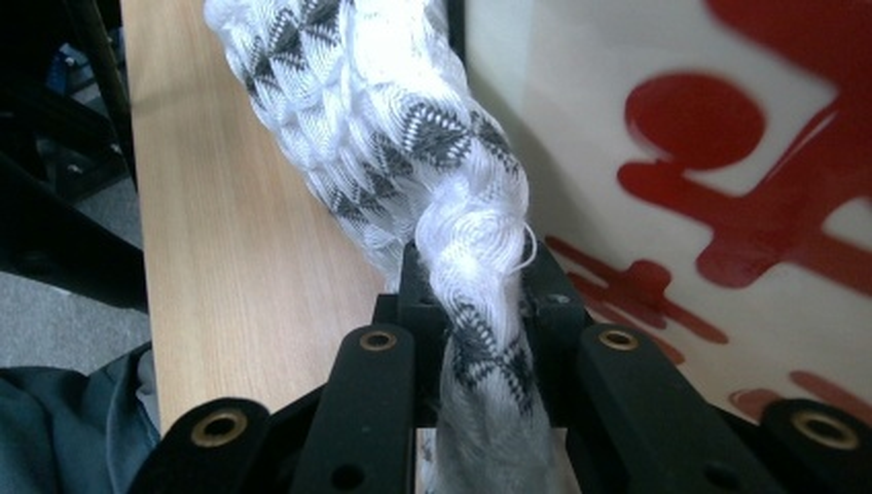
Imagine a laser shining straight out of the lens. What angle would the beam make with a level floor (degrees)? 68 degrees
